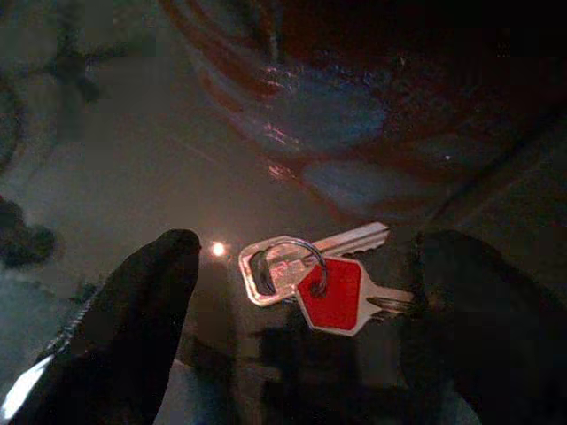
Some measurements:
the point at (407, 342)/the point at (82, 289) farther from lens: The point at (82, 289)
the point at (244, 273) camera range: 119 millimetres
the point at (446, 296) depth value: 83 millimetres
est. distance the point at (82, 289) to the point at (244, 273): 60 millimetres
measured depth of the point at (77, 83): 160 millimetres
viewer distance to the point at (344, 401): 104 millimetres
